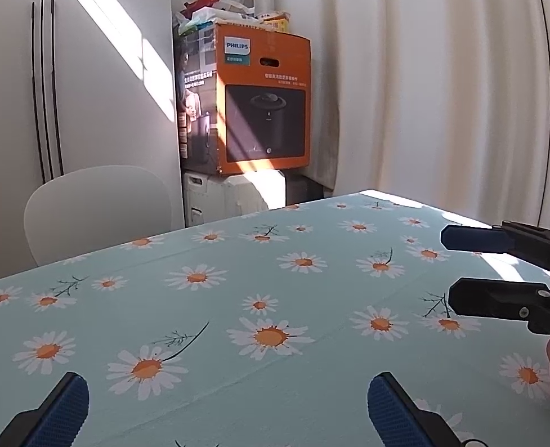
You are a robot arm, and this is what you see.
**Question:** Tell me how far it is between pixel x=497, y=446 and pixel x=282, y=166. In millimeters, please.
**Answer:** 1219 millimeters.

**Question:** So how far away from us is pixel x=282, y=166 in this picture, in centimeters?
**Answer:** 132.0 centimeters.

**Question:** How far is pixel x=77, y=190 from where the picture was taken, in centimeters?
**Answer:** 78.2 centimeters.

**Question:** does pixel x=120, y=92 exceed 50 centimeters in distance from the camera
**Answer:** Yes.

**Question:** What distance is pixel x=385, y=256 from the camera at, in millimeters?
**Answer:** 460 millimeters.

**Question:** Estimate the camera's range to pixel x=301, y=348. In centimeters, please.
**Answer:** 26.7 centimeters.

